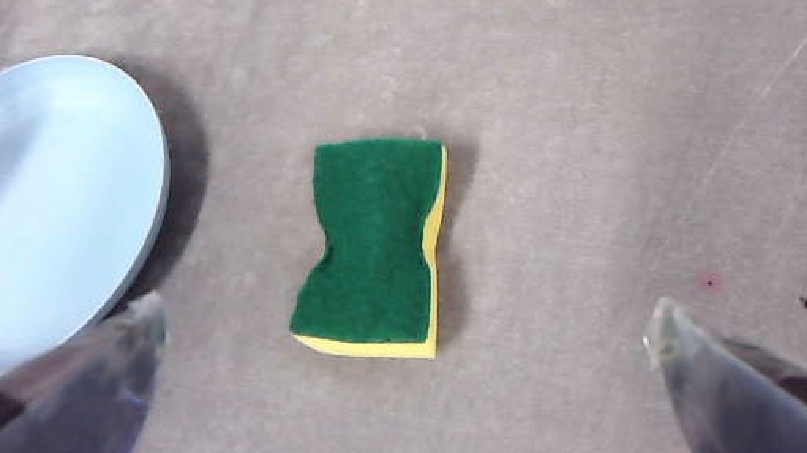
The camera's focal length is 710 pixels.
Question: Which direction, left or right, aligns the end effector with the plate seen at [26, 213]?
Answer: Left

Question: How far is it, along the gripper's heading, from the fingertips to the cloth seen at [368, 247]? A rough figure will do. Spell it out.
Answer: Nineteen centimetres

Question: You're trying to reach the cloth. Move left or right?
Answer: Left

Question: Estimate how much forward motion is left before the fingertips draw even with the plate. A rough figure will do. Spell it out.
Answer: Twenty-nine centimetres

